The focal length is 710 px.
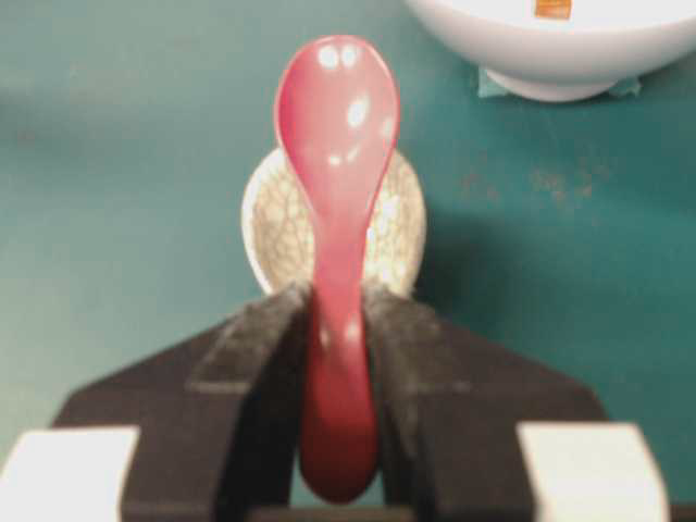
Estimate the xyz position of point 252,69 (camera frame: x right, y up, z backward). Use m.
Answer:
(-0.043, 0.095, -0.334)

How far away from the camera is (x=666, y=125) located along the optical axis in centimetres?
28.5

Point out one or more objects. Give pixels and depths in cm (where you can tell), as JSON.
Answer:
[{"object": "small speckled dish", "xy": [394, 234], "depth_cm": 24.8}, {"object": "tiny red block", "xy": [554, 9]}, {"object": "white bowl", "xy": [543, 50], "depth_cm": 23.5}, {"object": "pink-red spoon", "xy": [336, 174]}]

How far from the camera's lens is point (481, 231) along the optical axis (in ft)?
0.87

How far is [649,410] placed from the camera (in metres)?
0.22

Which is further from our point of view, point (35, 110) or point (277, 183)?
point (35, 110)

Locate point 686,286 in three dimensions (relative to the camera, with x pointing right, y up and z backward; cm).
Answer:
(11.8, -0.5, -24.3)

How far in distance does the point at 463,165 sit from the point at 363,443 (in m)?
0.16

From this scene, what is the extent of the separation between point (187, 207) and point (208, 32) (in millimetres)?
113

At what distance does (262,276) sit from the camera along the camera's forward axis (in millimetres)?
235

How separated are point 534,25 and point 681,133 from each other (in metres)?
0.10

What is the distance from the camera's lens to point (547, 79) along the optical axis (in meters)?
0.26

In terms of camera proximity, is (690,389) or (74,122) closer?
(690,389)

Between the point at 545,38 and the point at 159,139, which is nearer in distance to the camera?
the point at 545,38

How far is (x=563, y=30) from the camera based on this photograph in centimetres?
22.4

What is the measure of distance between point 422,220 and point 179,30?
0.20m

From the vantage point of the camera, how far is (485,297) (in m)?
0.25

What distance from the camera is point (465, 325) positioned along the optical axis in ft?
0.80
